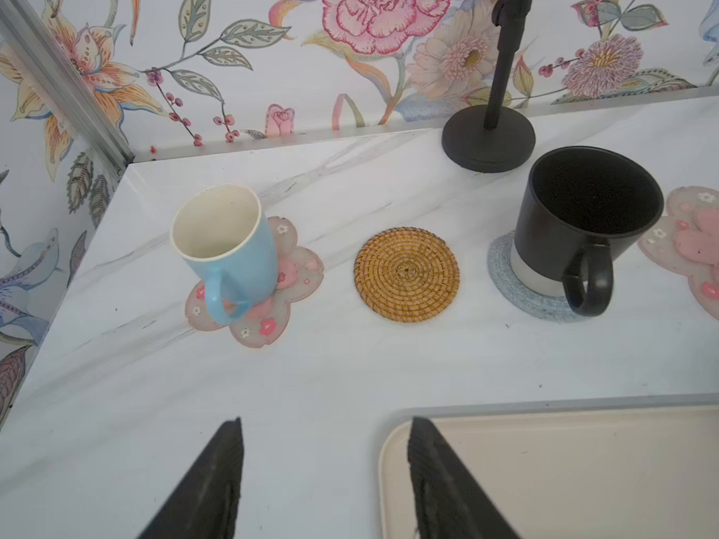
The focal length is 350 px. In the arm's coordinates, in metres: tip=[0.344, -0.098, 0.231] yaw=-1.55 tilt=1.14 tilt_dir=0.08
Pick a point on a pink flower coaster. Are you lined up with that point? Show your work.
Pink flower coaster: at (697, 245)
Spot straight below the gripper: (363, 505)
Error right in the image ≈ 0.339 m
Error up in the image ≈ 0.185 m
Image right, in the arm's axes = (cos(yaw), sin(yaw)) = (cos(-1.55), sin(-1.55)) = (0.021, -1.000)
Image up, in the arm's axes = (-sin(yaw), cos(yaw)) = (1.000, 0.021)
Move = error right · image right + error up · image up = 0.339 · (0.021, -1.000) + 0.185 · (1.000, 0.021) = (0.192, -0.335) m
Target = tip + move = (0.344, -0.098) + (0.192, -0.335) = (0.536, -0.433) m
Distance to move = √(0.192² + (-0.335)²) = 0.386 m
Lined up (within 0.02 m)? 0.386 ≥ 0.02, so no
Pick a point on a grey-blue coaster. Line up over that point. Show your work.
Grey-blue coaster: at (550, 308)
Spot straight below the gripper: (363, 505)
Error right in the image ≈ 0.184 m
Error up in the image ≈ 0.135 m
Image right, in the arm's axes = (cos(yaw), sin(yaw)) = (cos(-1.55), sin(-1.55)) = (0.021, -1.000)
Image up, in the arm's axes = (-sin(yaw), cos(yaw)) = (1.000, 0.021)
Move = error right · image right + error up · image up = 0.184 · (0.021, -1.000) + 0.135 · (1.000, 0.021) = (0.139, -0.181) m
Target = tip + move = (0.344, -0.098) + (0.139, -0.181) = (0.483, -0.279) m
Distance to move = √(0.139² + (-0.181)²) = 0.228 m
Lined up before moving (within 0.02 m)? 0.228 ≥ 0.02, so no
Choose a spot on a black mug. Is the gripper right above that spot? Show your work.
Black mug: at (592, 203)
Spot straight below the gripper: (363, 505)
Error right in the image ≈ 0.219 m
Error up in the image ≈ 0.193 m
Image right, in the arm's axes = (cos(yaw), sin(yaw)) = (cos(-1.55), sin(-1.55)) = (0.021, -1.000)
Image up, in the arm's axes = (-sin(yaw), cos(yaw)) = (1.000, 0.021)
Move = error right · image right + error up · image up = 0.219 · (0.021, -1.000) + 0.193 · (1.000, 0.021) = (0.198, -0.215) m
Target = tip + move = (0.344, -0.098) + (0.198, -0.215) = (0.542, -0.313) m
Distance to move = √(0.198² + (-0.215)²) = 0.292 m
Lined up (within 0.02 m)? 0.292 ≥ 0.02, so no
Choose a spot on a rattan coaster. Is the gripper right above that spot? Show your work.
Rattan coaster: at (407, 276)
Spot straight below the gripper: (363, 505)
Error right in the image ≈ 0.060 m
Error up in the image ≈ 0.181 m
Image right, in the arm's axes = (cos(yaw), sin(yaw)) = (cos(-1.55), sin(-1.55)) = (0.021, -1.000)
Image up, in the arm's axes = (-sin(yaw), cos(yaw)) = (1.000, 0.021)
Move = error right · image right + error up · image up = 0.060 · (0.021, -1.000) + 0.181 · (1.000, 0.021) = (0.182, -0.056) m
Target = tip + move = (0.344, -0.098) + (0.182, -0.056) = (0.526, -0.154) m
Distance to move = √(0.182² + (-0.056)²) = 0.190 m
Lined up (within 0.02 m)? 0.190 ≥ 0.02, so no
